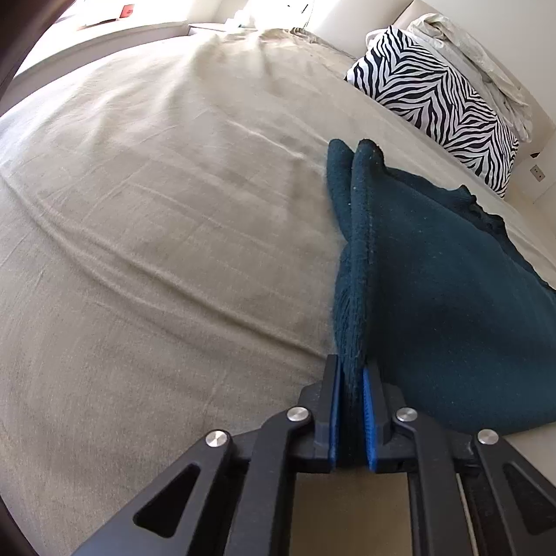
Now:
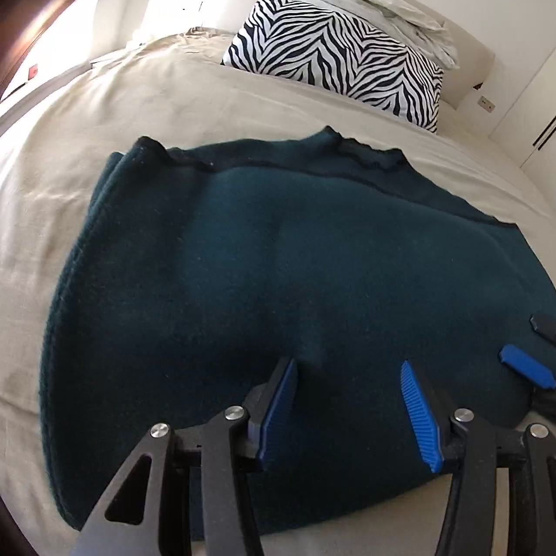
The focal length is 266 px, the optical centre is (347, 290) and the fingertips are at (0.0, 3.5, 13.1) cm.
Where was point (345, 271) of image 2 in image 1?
[497, 294]
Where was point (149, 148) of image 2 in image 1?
[377, 153]
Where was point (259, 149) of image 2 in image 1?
[430, 189]
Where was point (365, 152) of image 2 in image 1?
[482, 213]
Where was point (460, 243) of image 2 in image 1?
[536, 296]
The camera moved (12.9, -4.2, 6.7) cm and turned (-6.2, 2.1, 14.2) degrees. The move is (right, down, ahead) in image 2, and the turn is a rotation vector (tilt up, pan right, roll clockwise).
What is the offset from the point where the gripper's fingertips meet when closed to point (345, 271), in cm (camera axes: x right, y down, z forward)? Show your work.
Match in image 1: (497, 294)
Lens distortion: too large to triangulate
Depth by eye ≈ 15.8 cm
Right of the camera = (x - centre x) × depth / focal length = (345 - 347) × 15.8 / 266 = -0.1 cm
Down from the camera = (y - centre y) × depth / focal length = (271 - 290) × 15.8 / 266 = -1.1 cm
From the fingertips = (right, down, depth) - fingertips = (-0.1, -1.1, 15.8) - (0.0, 3.5, 13.1) = (-0.1, -4.6, 2.7) cm
Between the fingers? no
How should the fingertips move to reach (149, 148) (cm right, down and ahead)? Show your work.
Match in image 1: (377, 153)
Lens distortion: too large to triangulate
Depth by eye ≈ 13.1 cm
Right of the camera ≈ -14.4 cm
Down from the camera ≈ -10.3 cm
From the fingertips = (right, down, depth) - fingertips = (-14.4, -10.3, 13.1) - (0.0, 3.5, 13.1) = (-14.4, -13.8, 0.0) cm
Between the fingers? no
